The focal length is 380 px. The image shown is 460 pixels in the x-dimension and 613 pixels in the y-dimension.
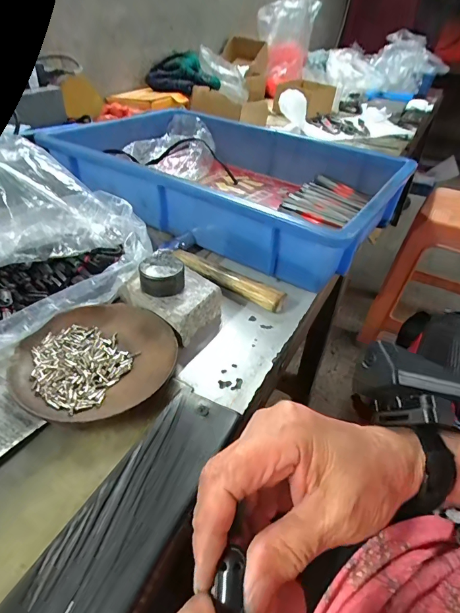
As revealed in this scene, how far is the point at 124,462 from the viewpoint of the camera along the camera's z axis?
22.1 centimetres

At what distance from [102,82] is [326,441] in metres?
0.975

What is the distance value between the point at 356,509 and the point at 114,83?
1.001m

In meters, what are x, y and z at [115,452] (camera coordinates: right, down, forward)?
(-0.071, 0.091, 0.236)

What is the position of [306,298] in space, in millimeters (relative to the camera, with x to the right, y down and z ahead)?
(76, -8, 379)

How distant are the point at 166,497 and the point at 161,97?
82.6 cm

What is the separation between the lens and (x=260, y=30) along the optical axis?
1160mm

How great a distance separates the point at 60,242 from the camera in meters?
0.369

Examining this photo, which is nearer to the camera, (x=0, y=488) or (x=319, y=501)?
(x=319, y=501)

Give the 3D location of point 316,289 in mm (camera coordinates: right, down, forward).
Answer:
(87, -17, 381)

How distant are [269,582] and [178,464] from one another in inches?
3.67

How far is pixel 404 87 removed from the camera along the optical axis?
1.456 metres

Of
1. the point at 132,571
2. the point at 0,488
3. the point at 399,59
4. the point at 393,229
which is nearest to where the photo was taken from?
the point at 132,571

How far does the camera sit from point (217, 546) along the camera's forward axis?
15.2 cm

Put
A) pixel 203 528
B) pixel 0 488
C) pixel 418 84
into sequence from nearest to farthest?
1. pixel 203 528
2. pixel 0 488
3. pixel 418 84

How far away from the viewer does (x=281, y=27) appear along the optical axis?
1.129 m

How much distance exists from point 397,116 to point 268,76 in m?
0.400

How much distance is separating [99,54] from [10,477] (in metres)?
0.903

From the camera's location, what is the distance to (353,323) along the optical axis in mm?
1501

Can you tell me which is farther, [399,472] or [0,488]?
[0,488]

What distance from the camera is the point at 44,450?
0.235 m

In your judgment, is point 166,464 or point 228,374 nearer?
point 166,464

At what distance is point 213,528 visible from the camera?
152 millimetres
